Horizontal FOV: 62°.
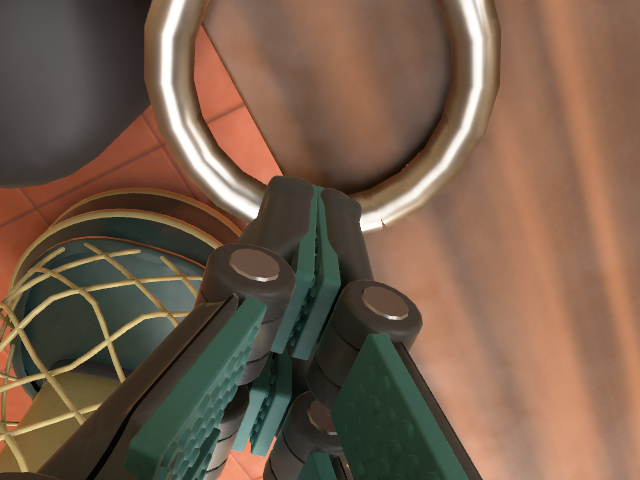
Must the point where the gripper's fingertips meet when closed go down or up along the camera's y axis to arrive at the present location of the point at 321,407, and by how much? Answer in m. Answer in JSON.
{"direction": "down", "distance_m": 0.021}

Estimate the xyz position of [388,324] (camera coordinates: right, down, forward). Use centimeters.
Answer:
(1.2, 1.4, 9.0)

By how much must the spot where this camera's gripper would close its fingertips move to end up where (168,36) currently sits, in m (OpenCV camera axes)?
(-0.037, -0.075, 0.023)

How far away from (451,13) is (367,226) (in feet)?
0.240

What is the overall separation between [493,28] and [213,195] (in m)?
0.104

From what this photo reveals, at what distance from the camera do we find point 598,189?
0.199m

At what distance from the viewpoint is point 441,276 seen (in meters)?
0.216

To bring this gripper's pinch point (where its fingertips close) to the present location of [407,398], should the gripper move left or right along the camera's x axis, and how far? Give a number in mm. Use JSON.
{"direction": "right", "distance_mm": 22}

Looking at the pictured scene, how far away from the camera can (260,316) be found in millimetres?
82

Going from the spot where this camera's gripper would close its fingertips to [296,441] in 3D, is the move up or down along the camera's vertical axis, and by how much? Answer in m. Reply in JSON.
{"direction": "down", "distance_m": 0.026}

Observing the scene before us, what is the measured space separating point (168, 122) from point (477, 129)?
3.95 inches

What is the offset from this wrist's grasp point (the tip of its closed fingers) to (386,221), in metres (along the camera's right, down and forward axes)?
(0.032, -0.020, 0.052)

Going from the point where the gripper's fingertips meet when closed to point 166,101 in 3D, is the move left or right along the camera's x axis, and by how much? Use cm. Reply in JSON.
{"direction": "left", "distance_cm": 4.0}

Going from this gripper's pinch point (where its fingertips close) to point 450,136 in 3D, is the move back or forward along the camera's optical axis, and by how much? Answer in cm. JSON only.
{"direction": "forward", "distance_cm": 3.9}

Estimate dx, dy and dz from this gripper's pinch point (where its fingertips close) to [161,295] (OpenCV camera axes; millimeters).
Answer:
(-309, 97, 923)

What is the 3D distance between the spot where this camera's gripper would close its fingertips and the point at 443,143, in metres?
0.079

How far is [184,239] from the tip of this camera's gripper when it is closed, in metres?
0.958

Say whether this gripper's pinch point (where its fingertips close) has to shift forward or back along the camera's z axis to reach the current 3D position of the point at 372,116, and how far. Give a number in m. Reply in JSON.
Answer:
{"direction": "forward", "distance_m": 0.050}

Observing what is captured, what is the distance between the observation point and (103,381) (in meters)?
1.101

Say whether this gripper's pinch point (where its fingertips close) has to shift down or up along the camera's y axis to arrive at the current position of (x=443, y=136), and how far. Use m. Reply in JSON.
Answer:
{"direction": "up", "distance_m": 0.048}
